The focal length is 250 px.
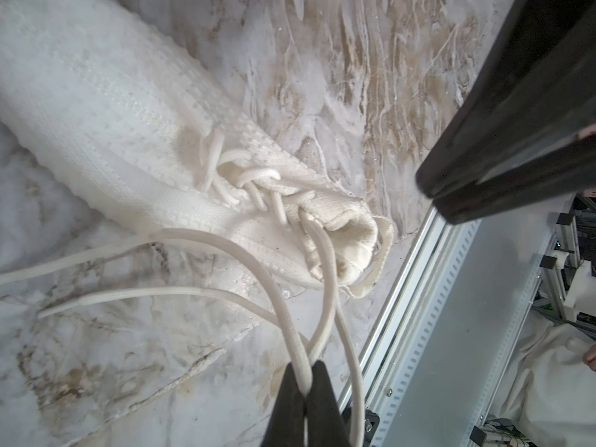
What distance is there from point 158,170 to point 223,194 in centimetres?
3.1

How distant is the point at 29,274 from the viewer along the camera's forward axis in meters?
0.132

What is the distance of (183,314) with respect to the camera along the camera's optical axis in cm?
17.5

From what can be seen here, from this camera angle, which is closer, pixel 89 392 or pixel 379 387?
pixel 89 392

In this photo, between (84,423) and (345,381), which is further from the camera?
(345,381)

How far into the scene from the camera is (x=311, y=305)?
0.235 metres

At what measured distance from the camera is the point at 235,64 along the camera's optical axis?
169 mm

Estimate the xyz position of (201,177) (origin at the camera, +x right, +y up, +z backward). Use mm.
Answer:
(-48, 21, -128)

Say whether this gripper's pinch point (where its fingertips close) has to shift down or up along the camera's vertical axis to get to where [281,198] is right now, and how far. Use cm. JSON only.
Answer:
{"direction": "up", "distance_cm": 6.6}

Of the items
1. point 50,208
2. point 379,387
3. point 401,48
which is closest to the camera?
point 50,208

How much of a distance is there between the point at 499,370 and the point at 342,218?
0.729 meters

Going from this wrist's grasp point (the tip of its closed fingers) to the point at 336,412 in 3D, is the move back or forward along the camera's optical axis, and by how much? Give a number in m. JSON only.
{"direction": "back", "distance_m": 0.026}

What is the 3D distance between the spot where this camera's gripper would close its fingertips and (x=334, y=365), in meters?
0.198

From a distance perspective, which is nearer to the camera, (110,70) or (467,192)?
(467,192)

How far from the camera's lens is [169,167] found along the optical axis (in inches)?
4.88

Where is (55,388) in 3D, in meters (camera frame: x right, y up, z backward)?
(-0.139, -0.088, -0.144)

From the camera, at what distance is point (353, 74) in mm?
219

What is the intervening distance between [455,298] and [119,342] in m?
0.437

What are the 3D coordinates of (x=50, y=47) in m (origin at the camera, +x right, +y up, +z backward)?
(-0.096, 0.064, -0.103)

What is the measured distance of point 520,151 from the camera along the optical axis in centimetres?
6.4

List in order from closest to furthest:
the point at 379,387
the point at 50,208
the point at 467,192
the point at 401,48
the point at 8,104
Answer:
the point at 467,192 → the point at 8,104 → the point at 50,208 → the point at 401,48 → the point at 379,387

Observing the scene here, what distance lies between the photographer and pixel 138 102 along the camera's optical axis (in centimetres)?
11.8

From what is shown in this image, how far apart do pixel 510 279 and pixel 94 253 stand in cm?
68.4

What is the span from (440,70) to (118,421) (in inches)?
16.21

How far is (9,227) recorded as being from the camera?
0.127 metres

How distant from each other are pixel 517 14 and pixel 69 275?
220 millimetres

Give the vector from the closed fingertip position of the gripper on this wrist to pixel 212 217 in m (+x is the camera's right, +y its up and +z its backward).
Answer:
(-0.049, 0.056, -0.043)
